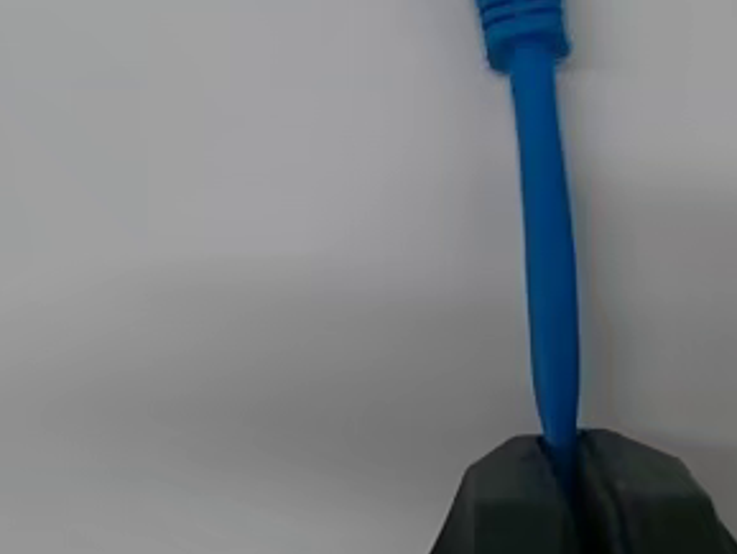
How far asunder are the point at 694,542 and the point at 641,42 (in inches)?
2.87

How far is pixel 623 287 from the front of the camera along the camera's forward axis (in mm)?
113

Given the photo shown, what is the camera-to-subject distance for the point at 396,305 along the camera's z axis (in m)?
0.116

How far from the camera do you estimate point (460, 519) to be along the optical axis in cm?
7.5

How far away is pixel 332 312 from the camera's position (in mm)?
117

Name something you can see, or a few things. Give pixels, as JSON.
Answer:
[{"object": "blue cable", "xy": [539, 246]}]

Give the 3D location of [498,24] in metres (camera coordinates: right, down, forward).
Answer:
(0.014, -0.027, 0.111)

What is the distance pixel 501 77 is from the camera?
0.124 meters

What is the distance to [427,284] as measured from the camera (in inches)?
4.60

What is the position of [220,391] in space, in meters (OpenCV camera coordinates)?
(-0.016, 0.013, 0.115)

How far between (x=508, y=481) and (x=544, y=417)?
13 millimetres

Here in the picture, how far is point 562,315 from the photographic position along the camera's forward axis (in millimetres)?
93

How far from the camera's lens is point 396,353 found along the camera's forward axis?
114 millimetres
